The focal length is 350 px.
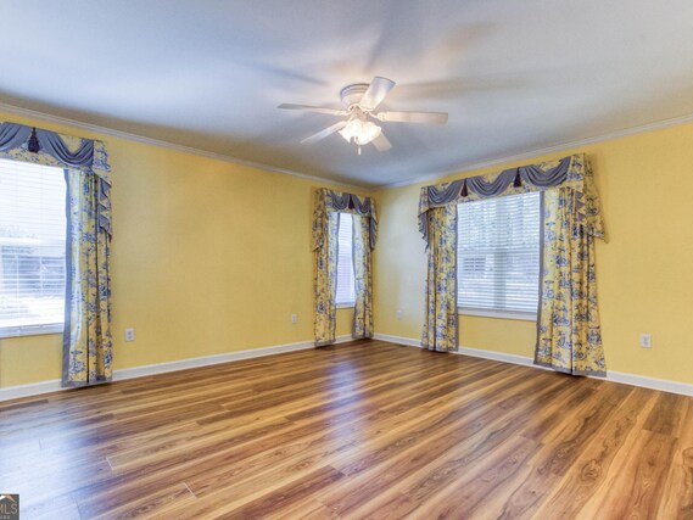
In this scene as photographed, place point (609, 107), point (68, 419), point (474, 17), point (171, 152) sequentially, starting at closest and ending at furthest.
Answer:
point (474, 17), point (68, 419), point (609, 107), point (171, 152)

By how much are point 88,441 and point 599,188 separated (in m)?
4.88

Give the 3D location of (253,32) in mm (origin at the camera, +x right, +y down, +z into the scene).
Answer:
(-529, -1293, 1990)

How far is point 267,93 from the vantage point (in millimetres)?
2659

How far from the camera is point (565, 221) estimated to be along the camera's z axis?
12.5 ft

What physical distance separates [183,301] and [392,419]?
2566mm

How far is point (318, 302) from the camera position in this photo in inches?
197

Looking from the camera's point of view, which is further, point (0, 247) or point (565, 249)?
point (565, 249)

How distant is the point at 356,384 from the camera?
3.42 metres

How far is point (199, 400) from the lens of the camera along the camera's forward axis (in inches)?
115

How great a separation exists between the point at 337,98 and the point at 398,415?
2476mm

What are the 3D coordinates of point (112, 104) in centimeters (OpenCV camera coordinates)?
(-192, -128, 282)

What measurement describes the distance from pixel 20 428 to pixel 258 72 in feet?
9.60

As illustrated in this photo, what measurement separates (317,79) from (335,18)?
0.62m

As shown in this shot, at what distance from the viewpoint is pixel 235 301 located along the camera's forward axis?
14.0ft

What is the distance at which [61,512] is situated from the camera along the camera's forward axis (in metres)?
1.53

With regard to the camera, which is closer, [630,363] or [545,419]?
[545,419]

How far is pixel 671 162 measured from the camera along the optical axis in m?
3.36

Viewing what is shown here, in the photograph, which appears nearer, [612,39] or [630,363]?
[612,39]

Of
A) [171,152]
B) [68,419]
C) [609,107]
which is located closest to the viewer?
[68,419]

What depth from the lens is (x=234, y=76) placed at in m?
2.43

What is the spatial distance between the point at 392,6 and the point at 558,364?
12.2 ft

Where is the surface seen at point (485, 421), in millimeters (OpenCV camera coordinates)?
(997, 1172, 2610)
